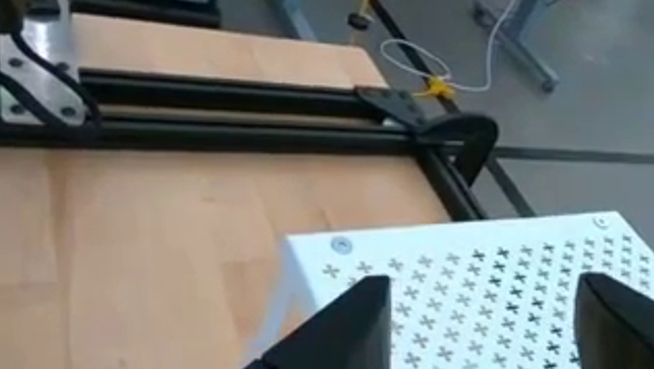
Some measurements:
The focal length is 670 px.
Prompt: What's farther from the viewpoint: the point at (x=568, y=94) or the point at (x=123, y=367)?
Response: the point at (x=568, y=94)

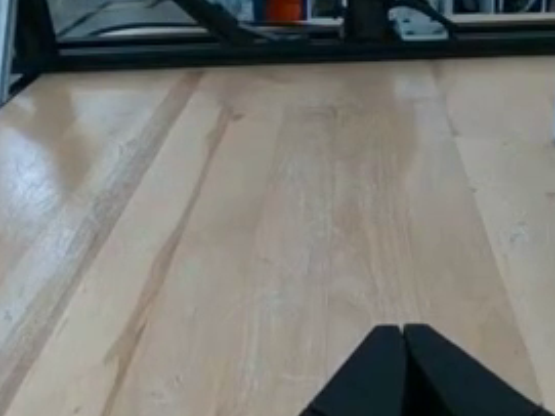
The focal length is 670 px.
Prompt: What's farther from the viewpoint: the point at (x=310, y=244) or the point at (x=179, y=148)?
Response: the point at (x=179, y=148)

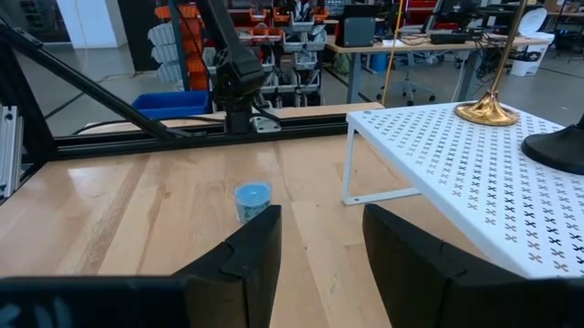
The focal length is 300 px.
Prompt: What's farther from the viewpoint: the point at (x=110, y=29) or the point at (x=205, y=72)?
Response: the point at (x=110, y=29)

